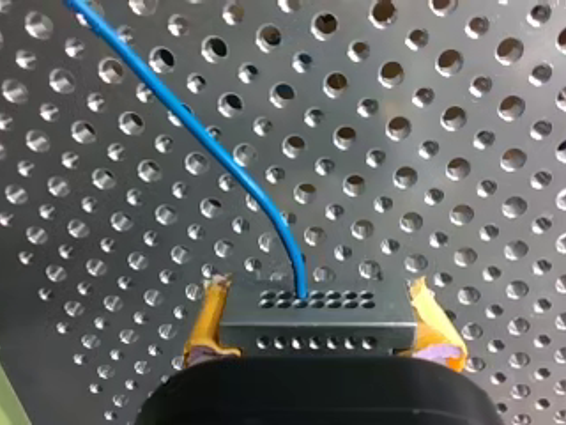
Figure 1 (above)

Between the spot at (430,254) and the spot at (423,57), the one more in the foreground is the spot at (423,57).
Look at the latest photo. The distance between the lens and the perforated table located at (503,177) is 20 cm.
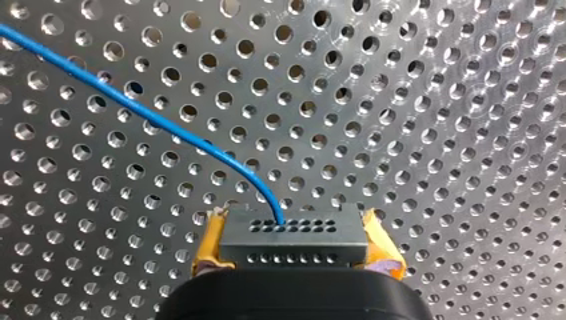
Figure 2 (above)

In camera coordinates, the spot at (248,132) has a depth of 22 cm.
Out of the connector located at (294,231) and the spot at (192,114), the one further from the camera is the spot at (192,114).
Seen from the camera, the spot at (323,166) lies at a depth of 23 cm.
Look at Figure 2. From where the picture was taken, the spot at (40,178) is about 22 cm away.
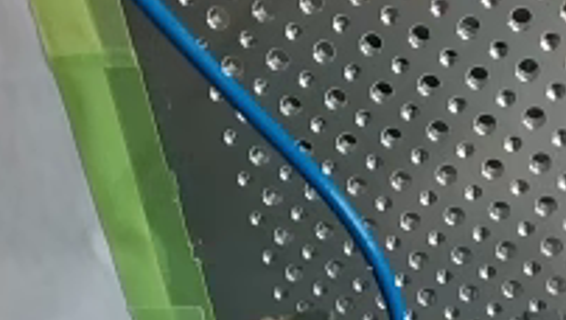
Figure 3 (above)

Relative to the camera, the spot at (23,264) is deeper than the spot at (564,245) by 9 cm.
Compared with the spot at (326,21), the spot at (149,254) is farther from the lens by 7 cm.
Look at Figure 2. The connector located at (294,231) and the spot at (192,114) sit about 12 cm from each other.
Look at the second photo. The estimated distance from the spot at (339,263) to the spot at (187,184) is 14 cm.
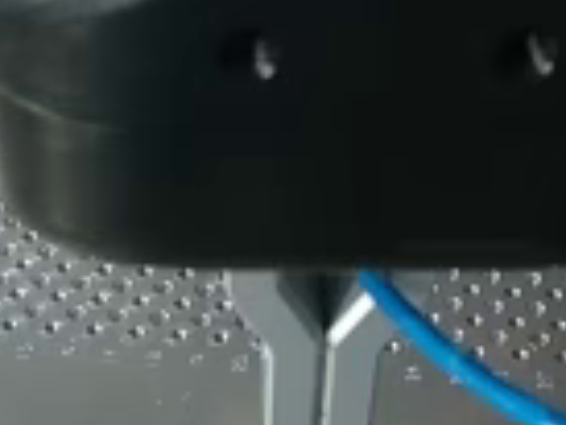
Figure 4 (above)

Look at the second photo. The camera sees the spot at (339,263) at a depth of 11 cm.
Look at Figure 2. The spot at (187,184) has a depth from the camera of 23 cm.
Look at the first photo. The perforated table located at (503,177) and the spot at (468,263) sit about 4 cm from each other.
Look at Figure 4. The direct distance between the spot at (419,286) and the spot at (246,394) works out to 11 cm.
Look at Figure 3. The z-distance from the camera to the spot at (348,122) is 36 cm.
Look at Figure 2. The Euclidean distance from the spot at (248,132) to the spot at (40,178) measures 11 cm.
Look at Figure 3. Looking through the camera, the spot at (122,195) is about 41 cm away.
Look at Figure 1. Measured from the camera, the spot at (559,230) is 21 cm away.
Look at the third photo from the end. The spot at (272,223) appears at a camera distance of 12 cm.
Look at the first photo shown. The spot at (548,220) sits 21 cm from the camera.
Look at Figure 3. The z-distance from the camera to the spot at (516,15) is 33 cm.
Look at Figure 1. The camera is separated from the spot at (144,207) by 23 cm.
